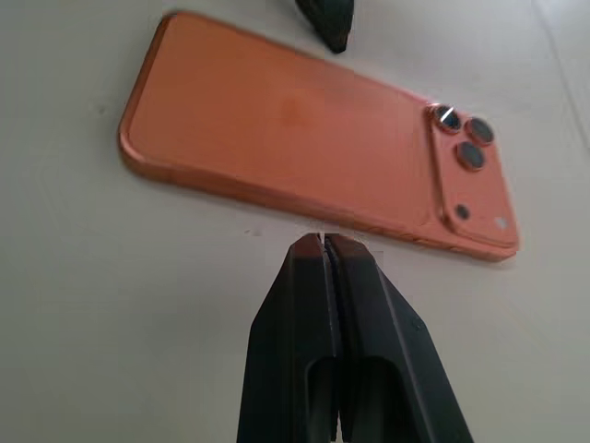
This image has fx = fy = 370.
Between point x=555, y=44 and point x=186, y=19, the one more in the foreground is point x=186, y=19.
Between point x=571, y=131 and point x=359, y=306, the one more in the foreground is point x=359, y=306.
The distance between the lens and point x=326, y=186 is 138 millimetres.
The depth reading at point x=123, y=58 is 135 millimetres.
